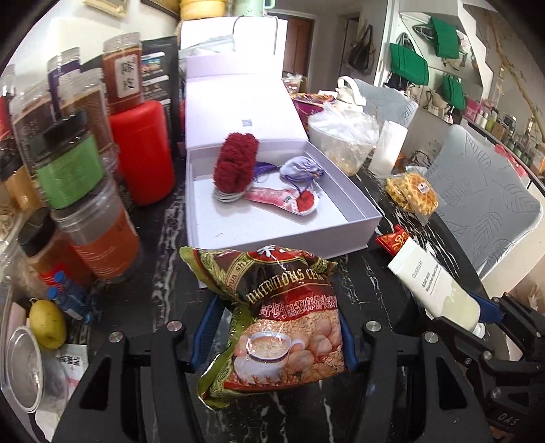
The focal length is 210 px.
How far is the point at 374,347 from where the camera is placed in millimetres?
64

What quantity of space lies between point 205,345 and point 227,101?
1.372ft

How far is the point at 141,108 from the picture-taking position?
8.10 inches

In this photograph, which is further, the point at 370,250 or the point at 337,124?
the point at 337,124

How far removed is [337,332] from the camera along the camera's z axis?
2.96 inches

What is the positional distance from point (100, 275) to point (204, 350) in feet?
0.657

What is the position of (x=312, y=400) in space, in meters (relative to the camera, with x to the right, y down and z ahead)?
(0.037, 0.152, 0.139)

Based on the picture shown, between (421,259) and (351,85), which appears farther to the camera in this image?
(351,85)

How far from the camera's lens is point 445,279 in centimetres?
10.9

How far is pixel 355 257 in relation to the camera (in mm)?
258

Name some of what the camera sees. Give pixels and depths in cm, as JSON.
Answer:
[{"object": "open white box", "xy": [289, 235], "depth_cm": 19.7}, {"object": "red-and-white packet", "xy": [289, 201], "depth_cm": 30.1}, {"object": "red fuzzy scrubber", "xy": [236, 163], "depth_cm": 27.1}, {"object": "lavender pouch", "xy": [299, 168], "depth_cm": 33.4}, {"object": "red canister", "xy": [143, 153], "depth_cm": 23.5}, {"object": "cereal bag", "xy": [279, 317], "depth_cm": 8.0}]

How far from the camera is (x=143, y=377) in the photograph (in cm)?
13.4

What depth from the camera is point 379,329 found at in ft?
0.235

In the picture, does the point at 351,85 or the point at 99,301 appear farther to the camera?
the point at 351,85

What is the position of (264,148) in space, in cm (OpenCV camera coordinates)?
(-1.3, -14.7, 35.6)

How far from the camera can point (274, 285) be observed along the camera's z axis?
87 mm

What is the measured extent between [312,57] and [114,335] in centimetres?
409.0

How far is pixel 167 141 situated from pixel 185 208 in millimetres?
112
